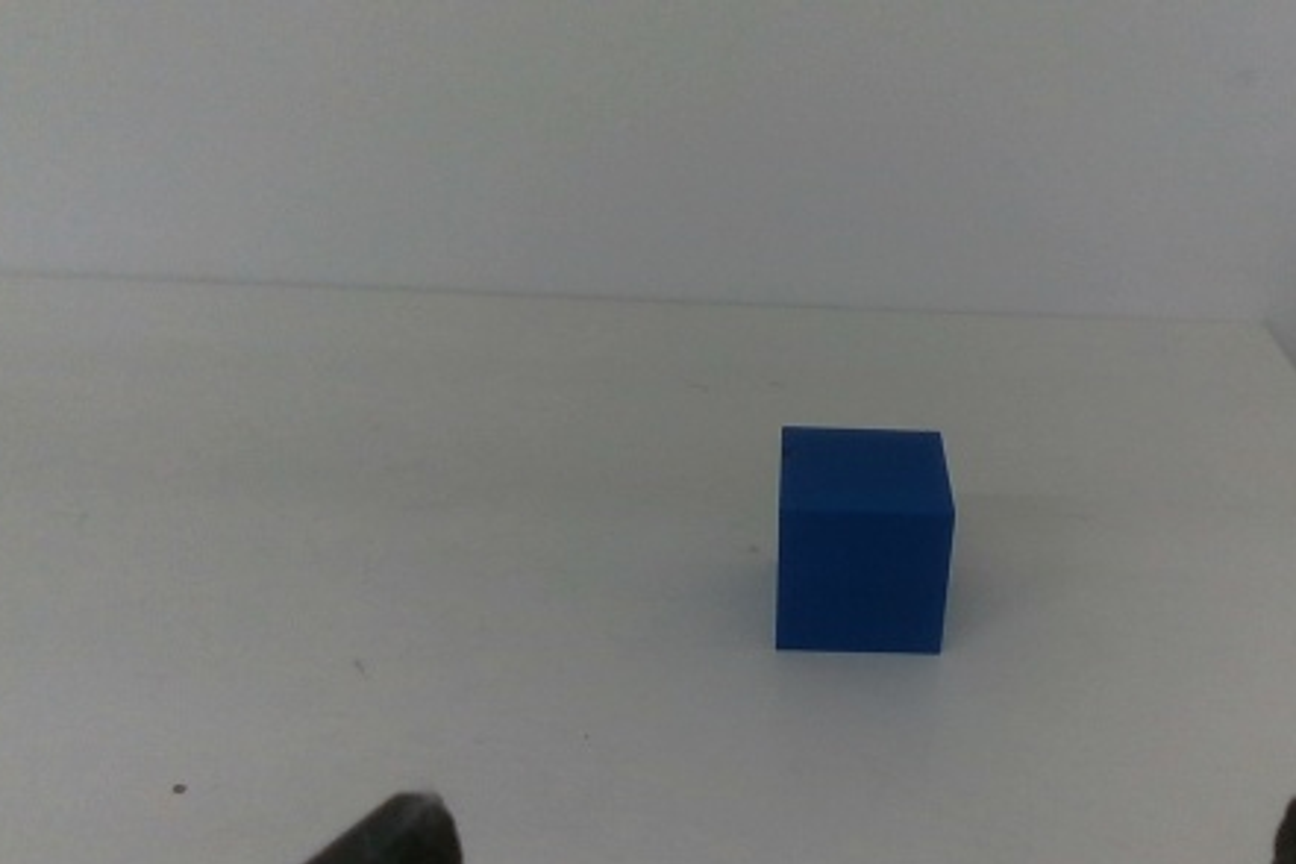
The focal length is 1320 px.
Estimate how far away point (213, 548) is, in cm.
44.3
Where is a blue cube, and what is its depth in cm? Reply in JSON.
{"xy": [865, 542], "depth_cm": 38.0}
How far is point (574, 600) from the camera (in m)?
0.422
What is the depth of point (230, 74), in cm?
60.1
